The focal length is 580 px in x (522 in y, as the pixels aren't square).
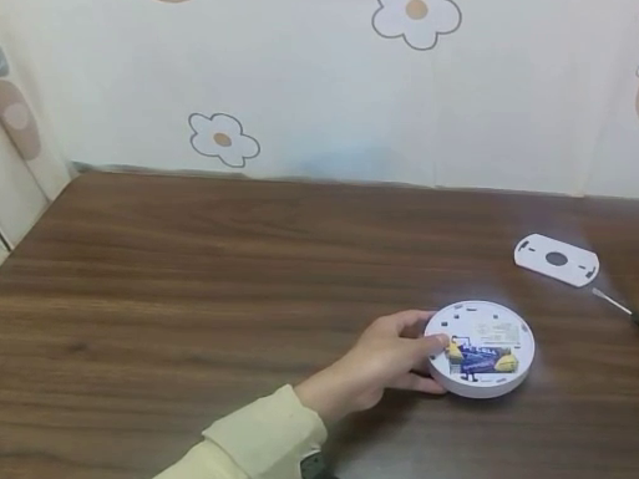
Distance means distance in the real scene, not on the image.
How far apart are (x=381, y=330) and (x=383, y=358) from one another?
3.9 cm

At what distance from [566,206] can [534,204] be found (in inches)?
1.55

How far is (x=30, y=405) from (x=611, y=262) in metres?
0.571

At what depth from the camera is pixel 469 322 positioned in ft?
1.687

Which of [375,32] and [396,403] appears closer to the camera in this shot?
[396,403]

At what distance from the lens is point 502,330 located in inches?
19.73

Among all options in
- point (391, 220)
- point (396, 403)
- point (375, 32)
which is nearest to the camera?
point (396, 403)

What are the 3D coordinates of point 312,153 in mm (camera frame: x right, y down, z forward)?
(-7, -113, 706)

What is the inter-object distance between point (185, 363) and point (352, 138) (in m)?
0.323

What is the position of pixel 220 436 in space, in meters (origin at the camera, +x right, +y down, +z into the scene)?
(-0.063, 0.143, 0.402)

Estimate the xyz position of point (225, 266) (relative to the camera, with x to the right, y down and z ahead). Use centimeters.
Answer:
(-9.8, 3.3, 65.2)

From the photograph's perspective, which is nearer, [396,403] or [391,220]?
[396,403]

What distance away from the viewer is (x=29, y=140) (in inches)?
26.91

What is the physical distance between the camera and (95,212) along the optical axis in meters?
0.746

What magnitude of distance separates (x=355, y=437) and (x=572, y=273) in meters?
0.295

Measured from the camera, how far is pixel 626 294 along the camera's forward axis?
56.0cm

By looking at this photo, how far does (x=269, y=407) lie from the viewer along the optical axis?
0.407 meters

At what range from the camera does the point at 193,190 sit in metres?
0.758

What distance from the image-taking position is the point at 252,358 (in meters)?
0.554

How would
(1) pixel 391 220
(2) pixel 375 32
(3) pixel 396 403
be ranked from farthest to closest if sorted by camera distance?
(1) pixel 391 220
(2) pixel 375 32
(3) pixel 396 403

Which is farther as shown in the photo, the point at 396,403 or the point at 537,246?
the point at 537,246

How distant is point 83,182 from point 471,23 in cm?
51.8

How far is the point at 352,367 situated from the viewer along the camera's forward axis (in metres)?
0.428
